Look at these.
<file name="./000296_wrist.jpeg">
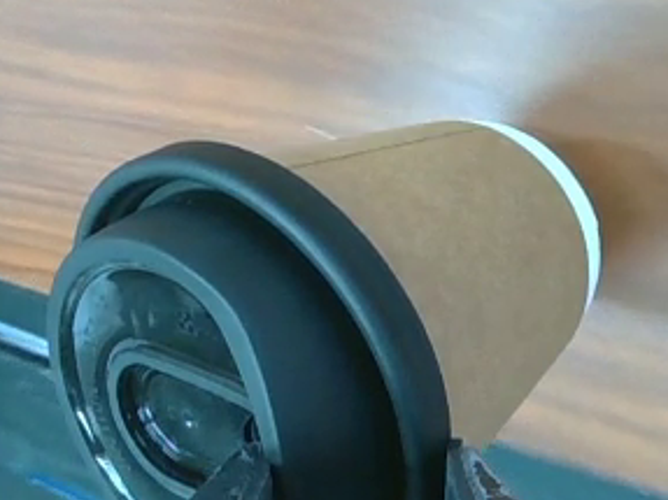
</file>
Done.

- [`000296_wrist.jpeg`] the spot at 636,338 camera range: 25 cm
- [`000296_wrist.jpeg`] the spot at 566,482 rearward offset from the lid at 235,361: 15 cm
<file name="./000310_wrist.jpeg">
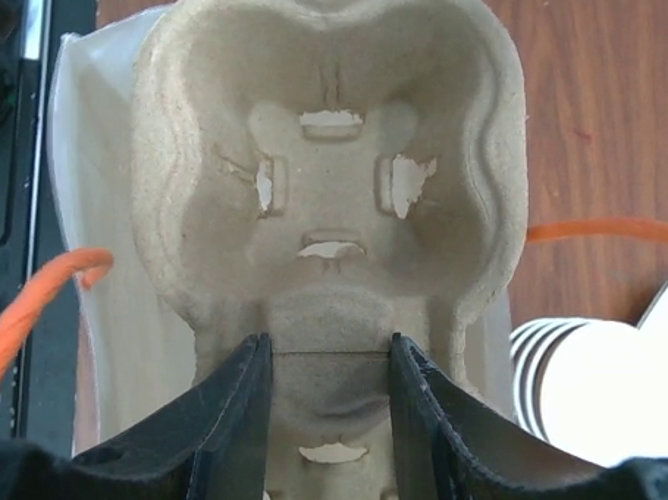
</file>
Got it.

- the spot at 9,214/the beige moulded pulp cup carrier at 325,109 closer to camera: the beige moulded pulp cup carrier at 325,109
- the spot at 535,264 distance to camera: 49 cm
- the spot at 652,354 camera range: 33 cm
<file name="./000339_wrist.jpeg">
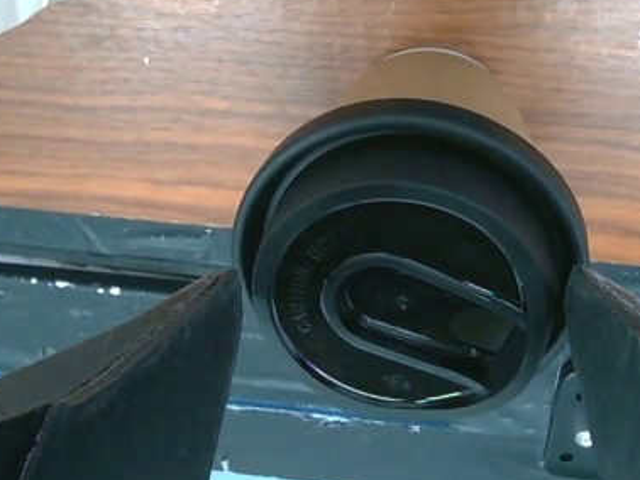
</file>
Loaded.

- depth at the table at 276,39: 24 cm
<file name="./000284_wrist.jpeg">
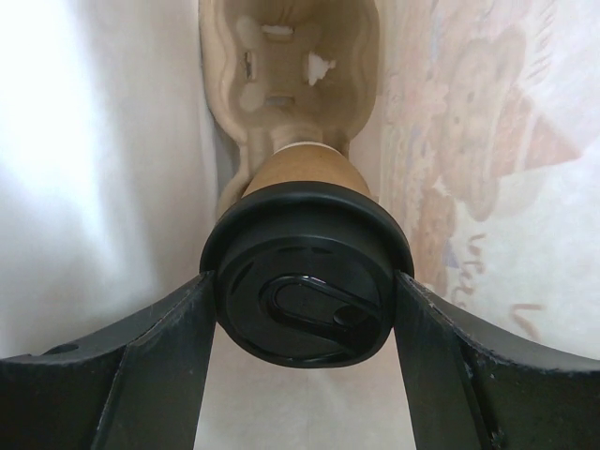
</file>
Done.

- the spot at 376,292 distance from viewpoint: 13 cm
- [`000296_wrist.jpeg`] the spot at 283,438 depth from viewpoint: 13 cm
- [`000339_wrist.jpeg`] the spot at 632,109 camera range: 22 cm
